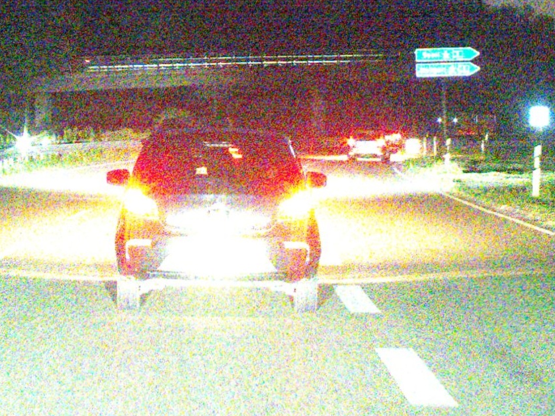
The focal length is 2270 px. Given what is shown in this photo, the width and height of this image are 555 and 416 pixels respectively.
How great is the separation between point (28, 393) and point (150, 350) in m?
2.66

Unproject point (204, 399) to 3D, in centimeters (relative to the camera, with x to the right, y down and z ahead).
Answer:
(-40, 105, 1257)

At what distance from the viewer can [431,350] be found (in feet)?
50.8

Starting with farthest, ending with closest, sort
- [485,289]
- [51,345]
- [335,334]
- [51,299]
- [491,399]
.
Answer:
[485,289] > [51,299] > [335,334] > [51,345] > [491,399]

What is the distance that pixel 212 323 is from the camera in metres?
17.3

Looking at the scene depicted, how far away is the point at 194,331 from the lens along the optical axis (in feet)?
54.5

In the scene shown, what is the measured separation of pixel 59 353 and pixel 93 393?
2212mm

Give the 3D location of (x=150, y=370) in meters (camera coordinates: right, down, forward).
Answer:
(-0.78, 1.00, 14.02)

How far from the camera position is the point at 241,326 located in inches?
668

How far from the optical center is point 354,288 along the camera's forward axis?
2096cm

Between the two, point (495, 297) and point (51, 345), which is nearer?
point (51, 345)

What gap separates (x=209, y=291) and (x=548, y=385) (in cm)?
396

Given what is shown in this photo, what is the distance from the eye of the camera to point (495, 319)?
58.8ft

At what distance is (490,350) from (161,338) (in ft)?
7.61

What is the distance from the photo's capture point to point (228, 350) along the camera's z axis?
15268 millimetres

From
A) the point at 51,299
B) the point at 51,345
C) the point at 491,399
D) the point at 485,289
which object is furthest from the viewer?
the point at 485,289

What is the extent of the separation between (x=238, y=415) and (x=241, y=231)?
4.86 meters

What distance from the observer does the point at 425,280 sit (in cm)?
2216

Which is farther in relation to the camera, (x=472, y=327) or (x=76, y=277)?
(x=76, y=277)

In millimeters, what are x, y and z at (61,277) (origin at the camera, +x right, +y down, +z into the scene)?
(-2104, 670, 22042)

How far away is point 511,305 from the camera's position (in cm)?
1937

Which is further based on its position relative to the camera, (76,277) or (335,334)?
(76,277)

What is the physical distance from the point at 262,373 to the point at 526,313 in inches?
205
